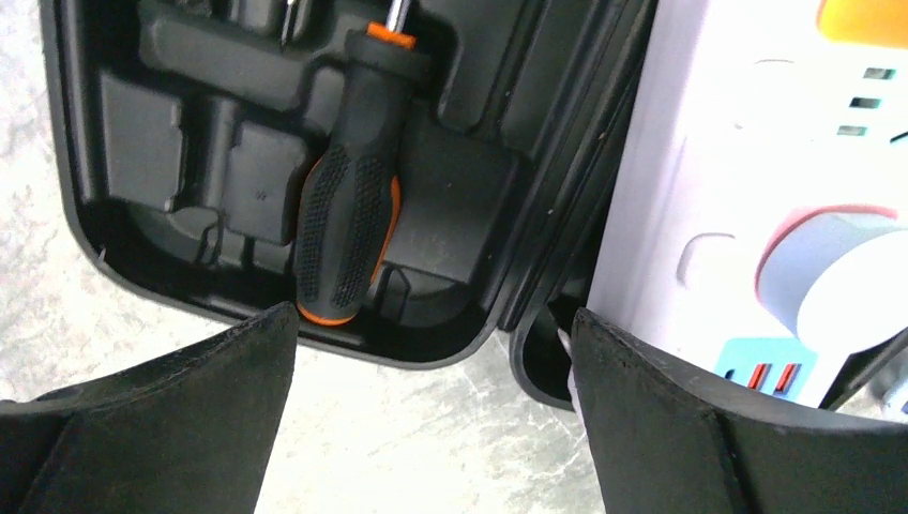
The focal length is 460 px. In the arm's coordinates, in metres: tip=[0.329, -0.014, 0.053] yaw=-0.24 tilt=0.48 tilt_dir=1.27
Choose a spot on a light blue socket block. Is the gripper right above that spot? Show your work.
Light blue socket block: pixel (776, 352)
Going straight down, the gripper lands at: (434, 277)
Gap right in the picture: about 0.103 m
Gap up in the picture: about -0.005 m
Picture right, in the arm's axes = (cos(yaw), sin(yaw)) = (cos(-0.24), sin(-0.24)) = (0.971, -0.238)
Picture up, in the arm's axes = (-sin(yaw), cos(yaw)) = (0.238, 0.971)
Move = gap right * picture right + gap up * picture up = 0.103 * (0.971, -0.238) + (-0.005) * (0.238, 0.971) = (0.099, -0.029) m
Goal = tip + move = (0.329, -0.014) + (0.099, -0.029) = (0.428, -0.043) m
Length of the move = sqrt(0.099^2 + (-0.029)^2) = 0.103 m
Lined up (within 0.02 m)? 0.103 >= 0.02, so no
